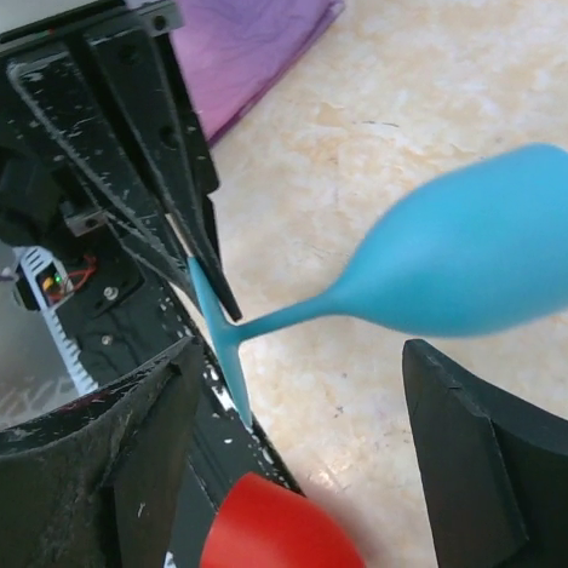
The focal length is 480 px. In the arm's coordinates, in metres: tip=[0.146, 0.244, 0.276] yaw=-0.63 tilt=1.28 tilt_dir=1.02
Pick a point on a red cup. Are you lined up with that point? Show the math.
Red cup: at (265, 526)
Going straight down, the gripper lands at: (392, 427)
Gap right in the picture ≈ -0.082 m
Gap up in the picture ≈ -0.068 m
Picture right, in the arm's axes = (cos(yaw), sin(yaw)) = (cos(-0.63), sin(-0.63)) = (0.808, -0.589)
Picture up, in the arm's axes = (-sin(yaw), cos(yaw)) = (0.589, 0.808)
Move = gap right * picture right + gap up * picture up = -0.082 * (0.808, -0.589) + (-0.068) * (0.589, 0.808) = (-0.106, -0.007) m
Target = tip + move = (0.146, 0.244) + (-0.106, -0.007) = (0.040, 0.237) m
Distance to move = sqrt((-0.106)^2 + (-0.007)^2) = 0.106 m
Lined up (within 0.02 m)? 0.106 >= 0.02, so no
